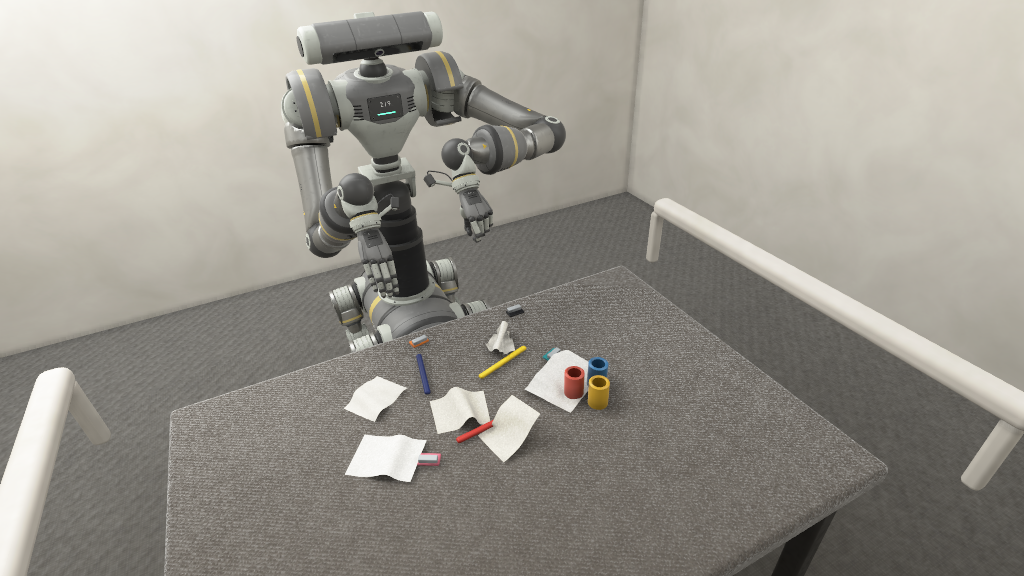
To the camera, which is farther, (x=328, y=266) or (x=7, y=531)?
(x=328, y=266)

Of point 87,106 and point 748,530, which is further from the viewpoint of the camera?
point 87,106

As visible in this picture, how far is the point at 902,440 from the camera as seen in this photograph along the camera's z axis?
197.4 centimetres

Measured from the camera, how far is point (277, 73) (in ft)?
8.21

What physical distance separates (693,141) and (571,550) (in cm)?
274.4

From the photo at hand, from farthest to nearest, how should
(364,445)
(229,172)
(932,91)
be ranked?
(229,172) → (932,91) → (364,445)

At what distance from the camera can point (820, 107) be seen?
2.39m

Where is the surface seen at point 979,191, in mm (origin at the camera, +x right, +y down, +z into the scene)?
(1683, -347, 1941)

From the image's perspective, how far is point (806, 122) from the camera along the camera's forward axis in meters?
2.47

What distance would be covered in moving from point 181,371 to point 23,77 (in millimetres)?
1315

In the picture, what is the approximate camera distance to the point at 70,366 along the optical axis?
249.3 cm

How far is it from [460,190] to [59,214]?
2211 millimetres

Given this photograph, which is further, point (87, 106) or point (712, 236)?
point (87, 106)

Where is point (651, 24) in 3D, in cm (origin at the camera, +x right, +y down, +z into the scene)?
(82.0, -154.9, 317.0)

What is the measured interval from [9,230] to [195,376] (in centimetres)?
100.3

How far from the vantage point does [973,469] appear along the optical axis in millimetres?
1025

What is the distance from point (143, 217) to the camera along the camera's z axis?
2.54 metres

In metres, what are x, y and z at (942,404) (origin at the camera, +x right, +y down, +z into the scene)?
(1.683, 0.456, 2.108)

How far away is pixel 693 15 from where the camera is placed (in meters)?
2.87

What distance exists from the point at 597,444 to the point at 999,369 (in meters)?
1.93

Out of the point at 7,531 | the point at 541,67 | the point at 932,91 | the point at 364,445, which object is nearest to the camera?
the point at 7,531

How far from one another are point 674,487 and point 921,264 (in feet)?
6.13

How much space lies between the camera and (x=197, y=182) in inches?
101.40
